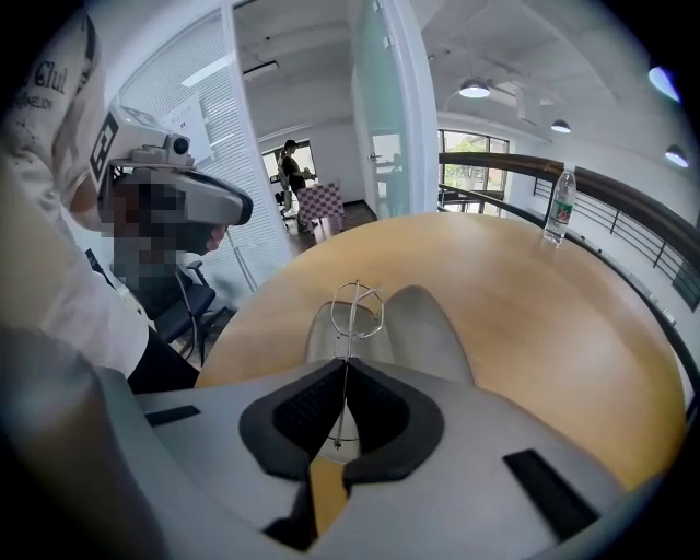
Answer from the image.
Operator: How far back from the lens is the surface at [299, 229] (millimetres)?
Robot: 2964 mm
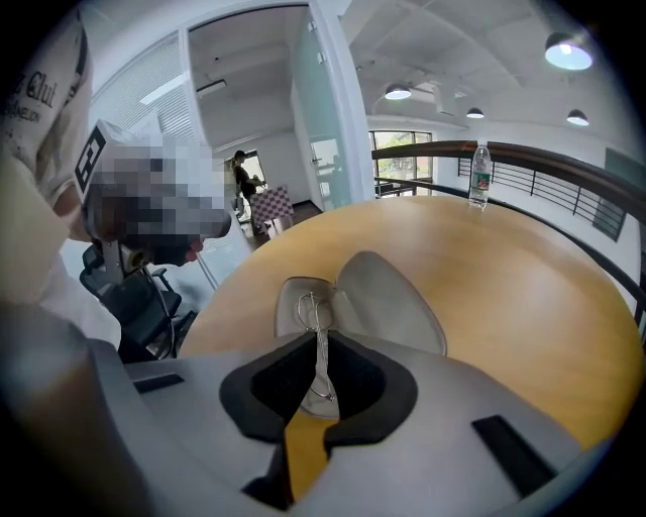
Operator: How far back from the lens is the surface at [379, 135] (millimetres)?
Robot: 3651 mm
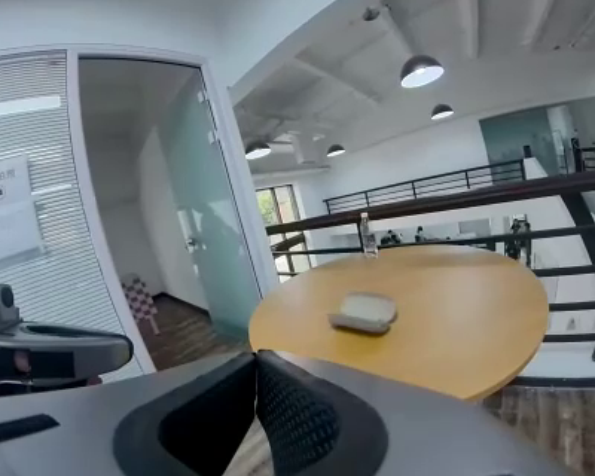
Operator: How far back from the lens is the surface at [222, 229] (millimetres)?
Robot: 1684 mm
